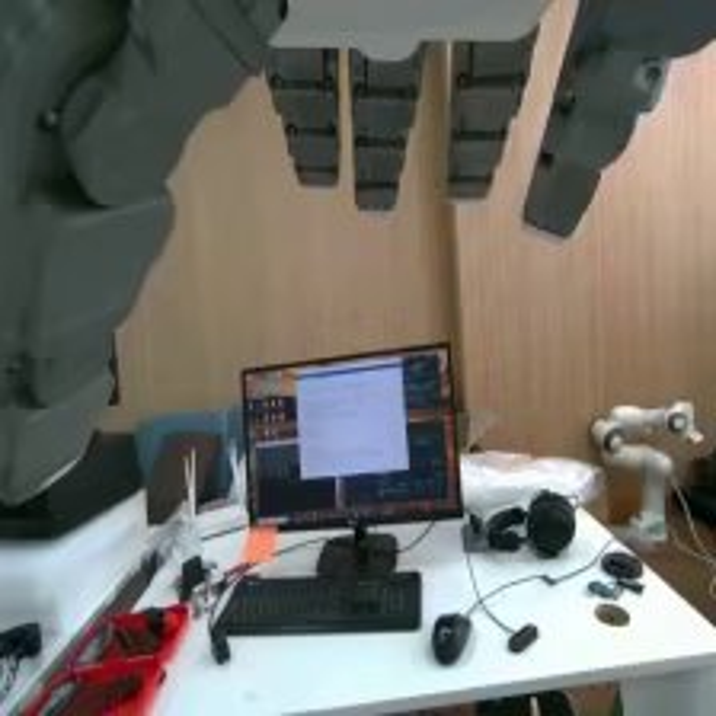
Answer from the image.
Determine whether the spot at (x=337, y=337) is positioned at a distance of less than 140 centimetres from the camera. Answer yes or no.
No
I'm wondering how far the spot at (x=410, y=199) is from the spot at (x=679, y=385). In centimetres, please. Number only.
185
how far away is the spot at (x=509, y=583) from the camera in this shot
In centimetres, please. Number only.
95
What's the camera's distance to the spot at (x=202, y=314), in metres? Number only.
2.83
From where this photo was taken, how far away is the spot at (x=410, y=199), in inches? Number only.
109
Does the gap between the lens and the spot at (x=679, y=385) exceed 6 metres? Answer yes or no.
No
